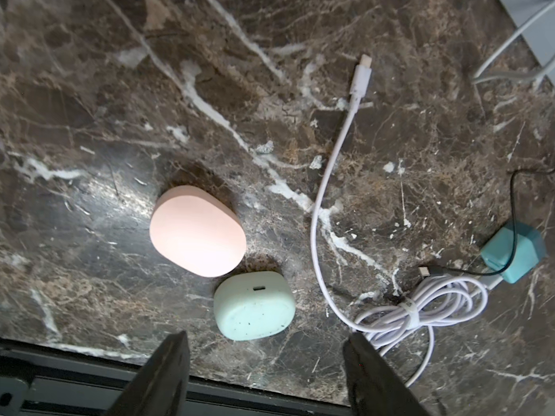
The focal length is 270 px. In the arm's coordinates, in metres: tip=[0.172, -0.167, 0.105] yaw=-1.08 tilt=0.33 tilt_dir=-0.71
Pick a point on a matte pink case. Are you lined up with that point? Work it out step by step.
Matte pink case: at (197, 231)
Going straight down, the gripper lands at: (226, 244)
Error right in the image ≈ -0.016 m
Error up in the image ≈ 0.011 m
Image right, in the arm's axes = (cos(yaw), sin(yaw)) = (cos(-1.08), sin(-1.08)) = (0.471, -0.882)
Image up, in the arm's axes = (-sin(yaw), cos(yaw)) = (0.882, 0.471)
Move = error right * image right + error up * image up = -0.016 * (0.471, -0.882) + 0.011 * (0.882, 0.471) = (0.002, 0.019) m
New position = tip + move = (0.172, -0.167) + (0.002, 0.019) = (0.174, -0.148) m
Distance to move = sqrt(0.002^2 + 0.019^2) = 0.019 m
Lined up (within 0.02 m)? 0.019 < 0.02, so yes
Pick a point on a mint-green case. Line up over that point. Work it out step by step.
Mint-green case: at (254, 305)
Going straight down, the gripper lands at: (226, 244)
Error right in the image ≈ 0.016 m
Error up in the image ≈ -0.045 m
Image right, in the arm's axes = (cos(yaw), sin(yaw)) = (cos(-1.08), sin(-1.08)) = (0.471, -0.882)
Image up, in the arm's axes = (-sin(yaw), cos(yaw)) = (0.882, 0.471)
Move = error right * image right + error up * image up = 0.016 * (0.471, -0.882) + (-0.045) * (0.882, 0.471) = (-0.032, -0.035) m
New position = tip + move = (0.172, -0.167) + (-0.032, -0.035) = (0.140, -0.202) m
Distance to move = sqrt((-0.032)^2 + (-0.035)^2) = 0.047 m
Already lined up (within 0.02 m)? 0.047 >= 0.02, so no
